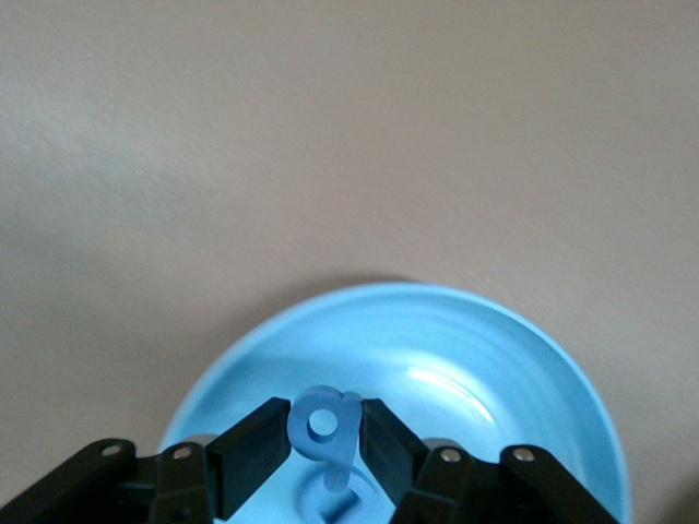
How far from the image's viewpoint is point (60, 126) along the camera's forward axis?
0.580ft

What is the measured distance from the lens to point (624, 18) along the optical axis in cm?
20.8

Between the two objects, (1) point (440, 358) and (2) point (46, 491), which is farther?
(1) point (440, 358)

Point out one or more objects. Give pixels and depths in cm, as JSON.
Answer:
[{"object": "plate", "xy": [490, 361], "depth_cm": 18.6}]

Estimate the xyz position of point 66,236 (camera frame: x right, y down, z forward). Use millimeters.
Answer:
(-121, -13, 177)

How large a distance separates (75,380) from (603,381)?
0.242 meters

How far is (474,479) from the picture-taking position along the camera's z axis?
103mm

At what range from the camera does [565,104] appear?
0.204 m

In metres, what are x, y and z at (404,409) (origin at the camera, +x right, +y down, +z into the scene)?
(0.023, 0.064, 0.188)

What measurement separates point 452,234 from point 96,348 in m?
0.164

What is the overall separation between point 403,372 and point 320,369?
0.121 feet

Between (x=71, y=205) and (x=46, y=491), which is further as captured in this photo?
(x=71, y=205)

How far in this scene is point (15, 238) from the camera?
175 mm

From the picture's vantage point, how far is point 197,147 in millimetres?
183

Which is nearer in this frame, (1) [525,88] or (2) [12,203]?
(2) [12,203]

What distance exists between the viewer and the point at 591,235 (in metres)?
0.205

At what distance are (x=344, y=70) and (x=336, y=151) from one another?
0.037 m

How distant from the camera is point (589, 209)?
20.5 centimetres
